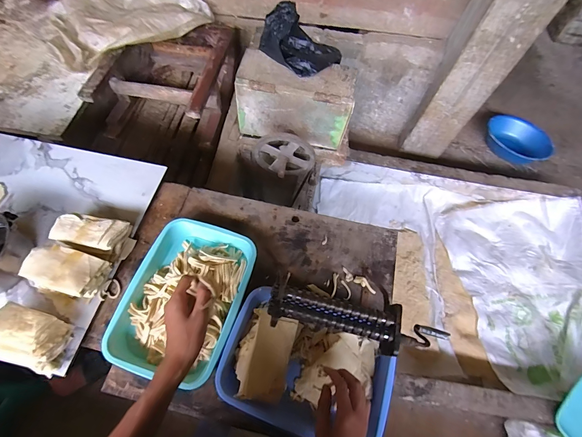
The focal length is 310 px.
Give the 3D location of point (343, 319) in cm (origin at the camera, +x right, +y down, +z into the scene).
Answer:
(7.2, 13.9, 41.8)

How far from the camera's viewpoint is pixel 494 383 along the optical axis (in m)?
1.348

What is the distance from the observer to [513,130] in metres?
1.983

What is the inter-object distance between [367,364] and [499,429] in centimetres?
120.1

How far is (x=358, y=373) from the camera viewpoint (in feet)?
1.939

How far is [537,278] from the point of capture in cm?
155.9

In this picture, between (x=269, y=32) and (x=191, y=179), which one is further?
(x=191, y=179)

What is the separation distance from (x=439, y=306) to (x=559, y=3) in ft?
4.197

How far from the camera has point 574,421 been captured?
1160 millimetres

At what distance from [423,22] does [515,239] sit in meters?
1.213

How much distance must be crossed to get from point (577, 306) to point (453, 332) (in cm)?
61.4

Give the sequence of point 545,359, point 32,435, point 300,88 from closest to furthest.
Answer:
point 300,88
point 32,435
point 545,359

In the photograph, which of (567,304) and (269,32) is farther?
(567,304)

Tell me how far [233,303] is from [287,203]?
0.693 metres

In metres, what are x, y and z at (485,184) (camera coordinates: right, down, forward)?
(1.060, -0.188, 1.668)

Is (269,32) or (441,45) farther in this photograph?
(441,45)

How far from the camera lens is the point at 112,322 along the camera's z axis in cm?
58.0

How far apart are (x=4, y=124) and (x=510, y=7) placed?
1876 mm

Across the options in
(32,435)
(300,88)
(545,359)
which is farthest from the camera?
(545,359)

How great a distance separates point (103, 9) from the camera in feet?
4.363

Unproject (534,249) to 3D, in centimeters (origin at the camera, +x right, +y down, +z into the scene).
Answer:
(128.5, 16.6, 161.6)

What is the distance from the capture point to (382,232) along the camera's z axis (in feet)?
2.443

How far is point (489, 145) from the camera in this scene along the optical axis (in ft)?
6.703
